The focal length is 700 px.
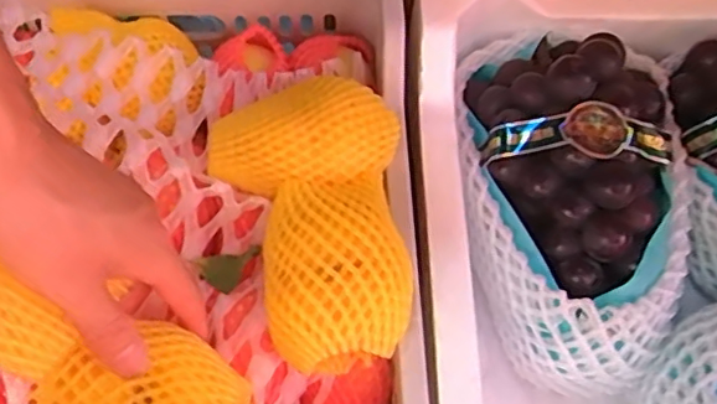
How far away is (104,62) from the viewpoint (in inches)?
18.74

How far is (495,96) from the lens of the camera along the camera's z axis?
479 millimetres

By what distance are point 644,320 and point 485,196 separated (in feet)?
0.398

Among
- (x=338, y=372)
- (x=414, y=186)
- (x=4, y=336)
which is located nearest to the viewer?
(x=4, y=336)

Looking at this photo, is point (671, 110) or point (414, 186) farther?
point (671, 110)

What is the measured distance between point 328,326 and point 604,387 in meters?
0.193

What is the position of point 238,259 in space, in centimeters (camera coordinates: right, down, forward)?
(-7.4, 3.6, 43.6)

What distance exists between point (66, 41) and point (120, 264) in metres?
0.223

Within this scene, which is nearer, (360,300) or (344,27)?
(360,300)

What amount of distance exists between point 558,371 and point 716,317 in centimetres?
9.8

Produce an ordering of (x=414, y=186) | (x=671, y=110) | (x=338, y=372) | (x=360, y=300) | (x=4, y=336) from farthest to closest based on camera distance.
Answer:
1. (x=671, y=110)
2. (x=414, y=186)
3. (x=338, y=372)
4. (x=360, y=300)
5. (x=4, y=336)

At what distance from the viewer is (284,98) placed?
1.483 ft

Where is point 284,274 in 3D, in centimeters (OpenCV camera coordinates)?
(-4.0, 4.0, 38.4)

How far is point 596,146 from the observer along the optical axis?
425 mm

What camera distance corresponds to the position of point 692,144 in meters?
0.482

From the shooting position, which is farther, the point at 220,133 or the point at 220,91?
the point at 220,91

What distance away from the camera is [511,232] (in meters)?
0.446

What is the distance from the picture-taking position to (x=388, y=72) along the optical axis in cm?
45.0

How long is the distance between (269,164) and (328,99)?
5.4 cm

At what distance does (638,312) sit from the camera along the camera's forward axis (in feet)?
1.321

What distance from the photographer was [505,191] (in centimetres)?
45.6

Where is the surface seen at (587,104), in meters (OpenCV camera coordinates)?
(0.142, -0.060, 0.435)

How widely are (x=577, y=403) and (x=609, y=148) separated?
0.175 meters
